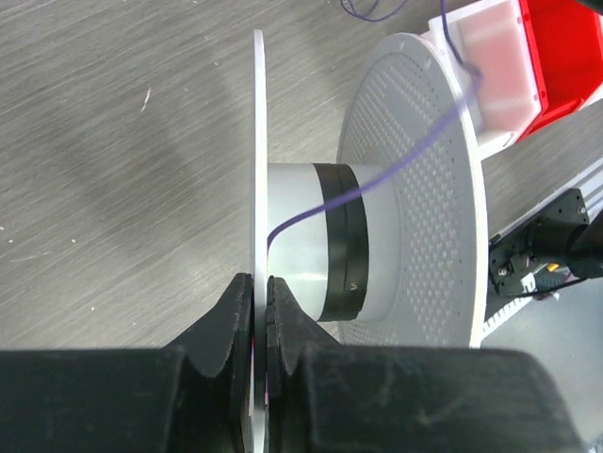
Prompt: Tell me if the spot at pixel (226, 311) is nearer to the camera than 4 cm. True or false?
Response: false

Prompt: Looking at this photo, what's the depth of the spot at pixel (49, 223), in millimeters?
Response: approximately 377 mm

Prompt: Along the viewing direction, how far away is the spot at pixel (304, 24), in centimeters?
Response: approximately 45.9 cm

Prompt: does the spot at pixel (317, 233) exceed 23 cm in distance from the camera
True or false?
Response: false

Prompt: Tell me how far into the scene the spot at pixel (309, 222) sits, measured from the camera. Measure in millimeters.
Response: approximately 171 mm

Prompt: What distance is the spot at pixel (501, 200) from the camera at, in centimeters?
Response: approximately 61.1 cm

